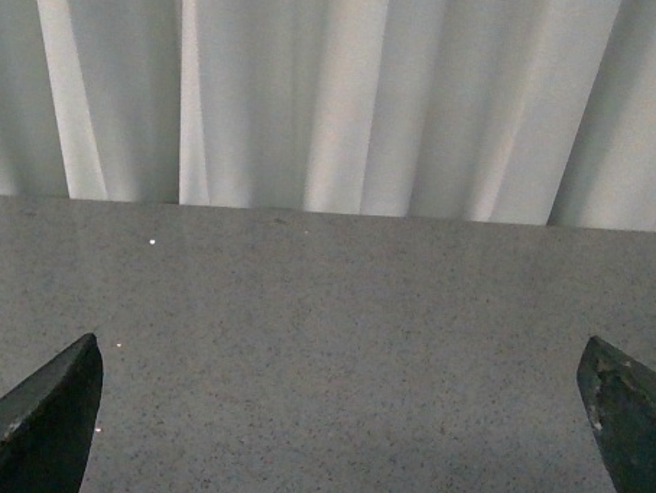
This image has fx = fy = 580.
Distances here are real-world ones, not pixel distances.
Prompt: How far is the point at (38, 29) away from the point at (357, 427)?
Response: ~495 millimeters

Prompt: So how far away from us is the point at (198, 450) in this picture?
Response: It's roughly 391 millimeters from the lens.

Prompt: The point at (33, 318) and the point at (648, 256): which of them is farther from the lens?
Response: It's the point at (648, 256).

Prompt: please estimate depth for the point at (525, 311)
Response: The point at (525, 311) sits about 553 millimeters away.

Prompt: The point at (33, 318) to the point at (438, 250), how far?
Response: Around 405 millimeters.

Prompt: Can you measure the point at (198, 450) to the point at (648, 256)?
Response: I'd say 523 millimeters.

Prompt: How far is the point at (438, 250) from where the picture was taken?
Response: The camera is 629 millimeters from the point at (438, 250).

